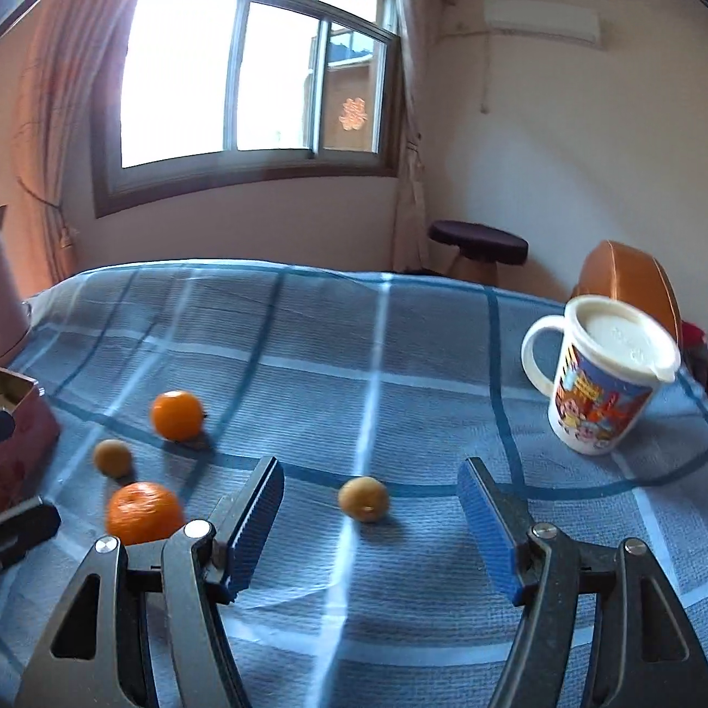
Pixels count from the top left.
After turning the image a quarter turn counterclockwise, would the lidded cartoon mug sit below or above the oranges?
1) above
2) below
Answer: 1
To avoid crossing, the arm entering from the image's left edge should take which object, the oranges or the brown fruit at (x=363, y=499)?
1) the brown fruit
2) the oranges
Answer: 2
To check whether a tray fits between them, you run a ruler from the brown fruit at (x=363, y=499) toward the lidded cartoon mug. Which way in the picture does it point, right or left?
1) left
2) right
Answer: 2
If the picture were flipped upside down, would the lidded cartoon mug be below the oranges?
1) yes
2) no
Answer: 1
